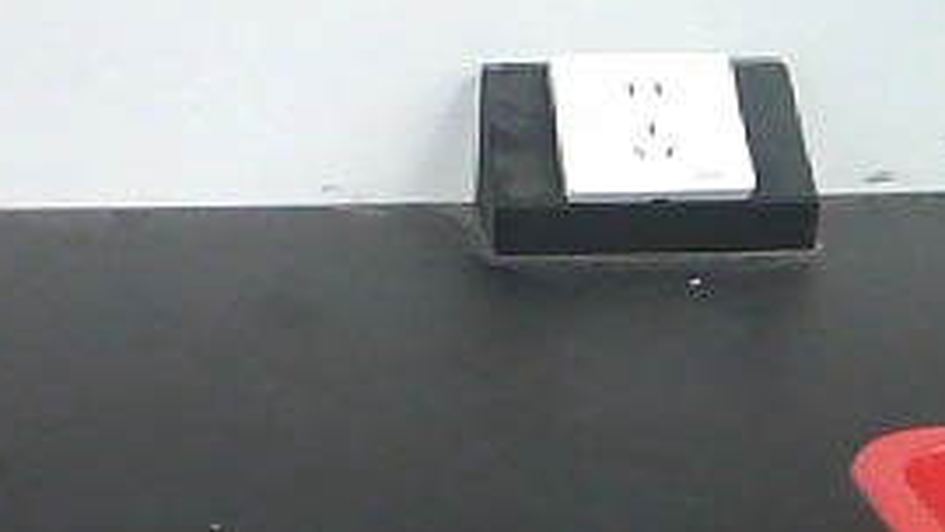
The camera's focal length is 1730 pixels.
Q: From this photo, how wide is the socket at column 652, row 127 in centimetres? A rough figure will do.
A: It's about 8 cm across.
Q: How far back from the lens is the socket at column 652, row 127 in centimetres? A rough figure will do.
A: It's about 79 cm away.
